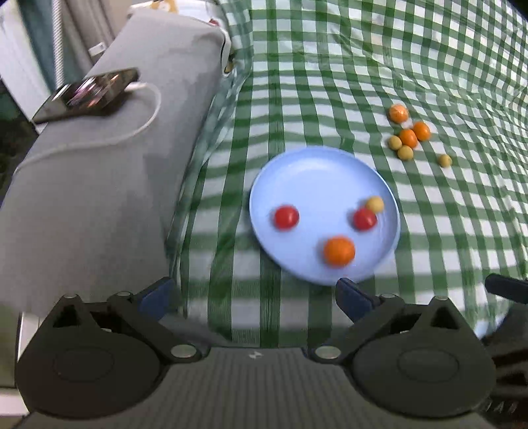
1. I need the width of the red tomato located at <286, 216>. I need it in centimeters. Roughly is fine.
3 centimeters
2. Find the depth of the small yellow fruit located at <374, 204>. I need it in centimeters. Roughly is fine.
30 centimeters
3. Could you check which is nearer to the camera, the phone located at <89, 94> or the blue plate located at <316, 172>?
the phone
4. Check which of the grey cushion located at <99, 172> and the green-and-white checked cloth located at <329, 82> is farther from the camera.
the green-and-white checked cloth
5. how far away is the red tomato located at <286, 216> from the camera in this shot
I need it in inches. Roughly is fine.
11 inches
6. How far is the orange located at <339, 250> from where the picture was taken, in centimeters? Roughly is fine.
26 centimeters
